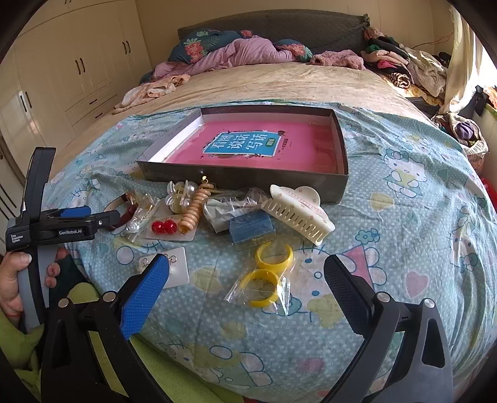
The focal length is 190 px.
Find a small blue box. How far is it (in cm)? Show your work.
Position in the image: (251, 230)
Edges: (231, 236), (271, 223)
Size in the image = sqrt((271 - 231)^2 + (236 - 223)^2) = 42 px
Physical size ≈ 4.0 cm
Depth = focal length * physical size / size in the image = 190 * 4.0 / 42 = 18.1 cm
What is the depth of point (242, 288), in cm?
16.2
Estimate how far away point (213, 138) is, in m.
0.350
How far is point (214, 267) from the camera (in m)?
0.182
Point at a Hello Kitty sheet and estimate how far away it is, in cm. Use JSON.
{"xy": [403, 186], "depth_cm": 20.0}
